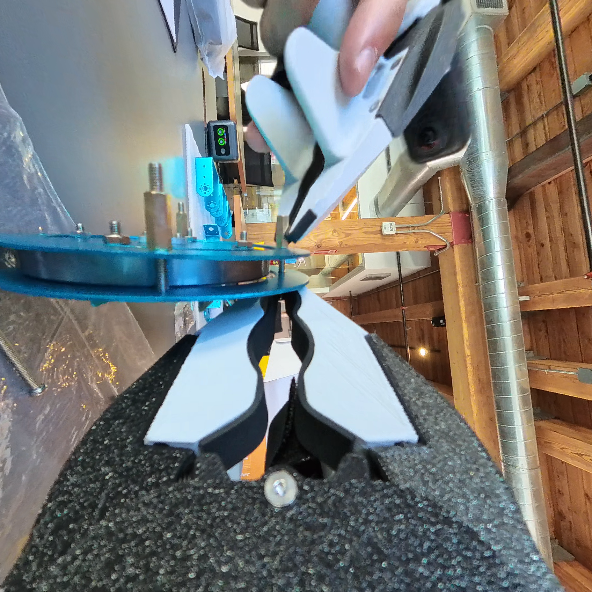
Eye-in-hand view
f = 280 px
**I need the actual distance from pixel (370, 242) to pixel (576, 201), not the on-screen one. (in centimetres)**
Straight line: 167.6 centimetres.

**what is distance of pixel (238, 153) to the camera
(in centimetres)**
62.0 centimetres or so.

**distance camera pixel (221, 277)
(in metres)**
Pixel (221, 277) sits about 0.086 metres away.

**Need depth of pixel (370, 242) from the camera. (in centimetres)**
Pixel (370, 242) sits about 287.5 centimetres away.

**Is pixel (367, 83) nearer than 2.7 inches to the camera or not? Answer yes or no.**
no

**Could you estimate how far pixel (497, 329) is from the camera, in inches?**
97.4 inches from the camera.

